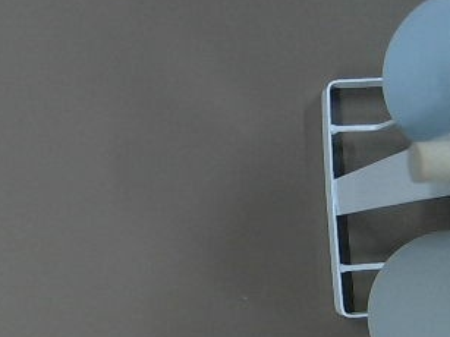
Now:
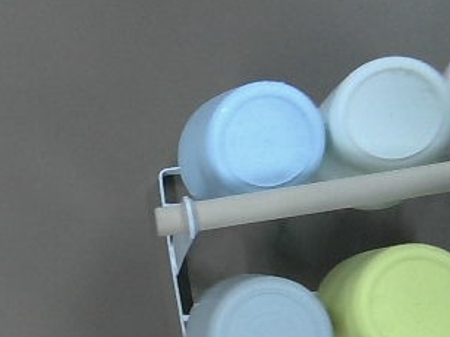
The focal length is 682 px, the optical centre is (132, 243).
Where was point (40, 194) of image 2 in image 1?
[172, 96]
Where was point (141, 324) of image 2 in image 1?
[282, 267]
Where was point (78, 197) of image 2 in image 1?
[219, 104]
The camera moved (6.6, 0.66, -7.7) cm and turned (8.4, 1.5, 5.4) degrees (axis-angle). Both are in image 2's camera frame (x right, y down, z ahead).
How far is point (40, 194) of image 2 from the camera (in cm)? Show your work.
Match in image 1: (172, 96)
Lens distortion: small
Without the rotation = (172, 96) rotated by (-8.4, -1.5, -5.4) degrees = (144, 196)
Disparity in x = 144 − 40 = 104 px
Pixels from centre = 144 − 132 = 12 px
Depth = (focal length × move right − pixels from centre × move ahead) / disparity = (682 × 6.6 − 12 × (-7.7)) / 104 = (4501.2 − (-92.4)) / 104 = 4593.6 / 104 = 44.2 cm
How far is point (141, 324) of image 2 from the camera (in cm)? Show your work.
Match in image 1: (282, 267)
Lens distortion: small
Without the rotation = (282, 267) rotated by (-8.4, -1.5, -5.4) degrees = (272, 354)
Disparity in x = 272 − 141 = 131 px
Pixels from centre = 272 − 132 = 140 px
Depth = (focal length × move right − pixels from centre × move ahead) / disparity = (682 × 6.6 − 140 × (-7.7)) / 131 = (4501.2 − (-1078)) / 131 = 5579.2 / 131 = 42.6 cm
